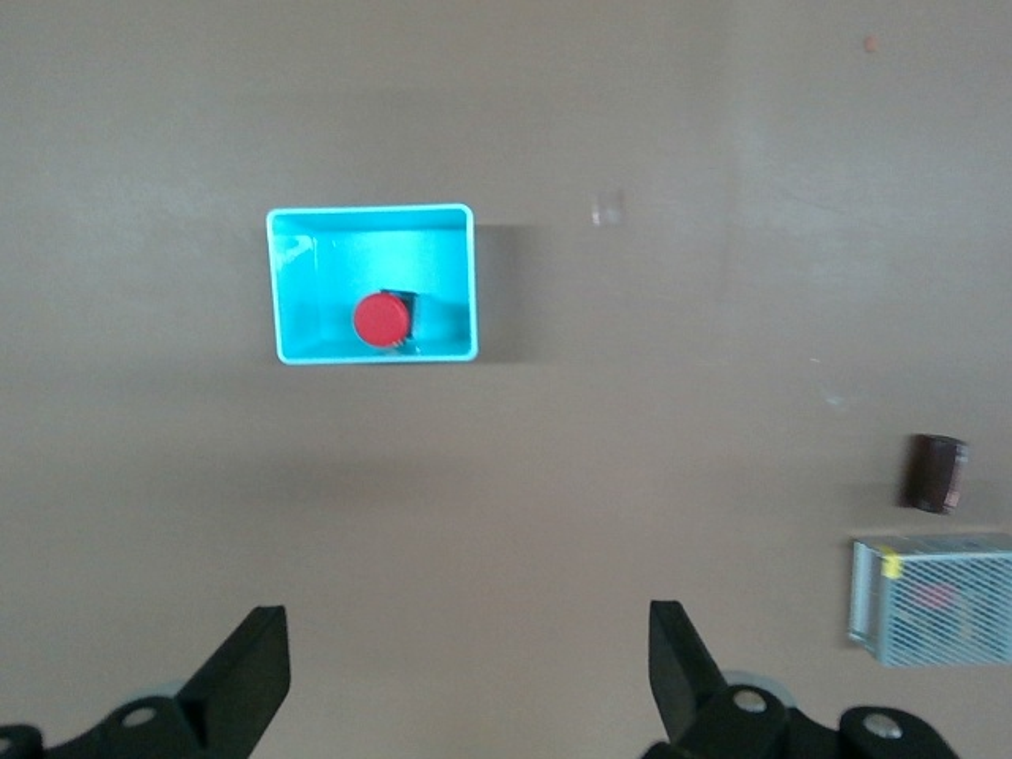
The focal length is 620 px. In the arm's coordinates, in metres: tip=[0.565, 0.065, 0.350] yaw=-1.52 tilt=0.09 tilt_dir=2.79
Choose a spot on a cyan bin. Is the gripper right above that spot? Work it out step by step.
Cyan bin: pixel (446, 280)
Spot straight below the gripper: (513, 389)
Error right in the picture ≈ -0.054 m
Error up in the picture ≈ 0.090 m
Picture right, in the arm's axes = (cos(yaw), sin(yaw)) = (cos(-1.52), sin(-1.52)) = (0.051, -0.999)
Picture up, in the arm's axes = (-sin(yaw), cos(yaw)) = (0.999, 0.051)
Move = error right · picture right + error up · picture up = -0.054 · (0.051, -0.999) + 0.090 · (0.999, 0.051) = (0.087, 0.059) m
Goal = tip + move = (0.565, 0.065) + (0.087, 0.059) = (0.652, 0.124) m
Length of the move = √(0.087² + 0.059²) = 0.105 m
Lined up (within 0.02 m)? 0.105 ≥ 0.02, so no
